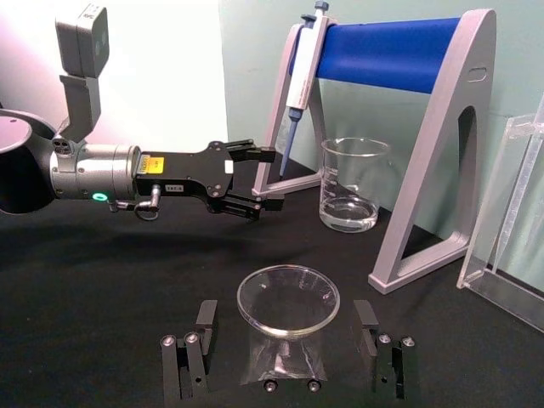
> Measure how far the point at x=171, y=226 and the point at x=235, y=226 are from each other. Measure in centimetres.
9.5
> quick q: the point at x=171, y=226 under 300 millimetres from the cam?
No
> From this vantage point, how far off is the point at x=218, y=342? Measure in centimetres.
30.3
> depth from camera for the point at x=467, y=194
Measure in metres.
0.388
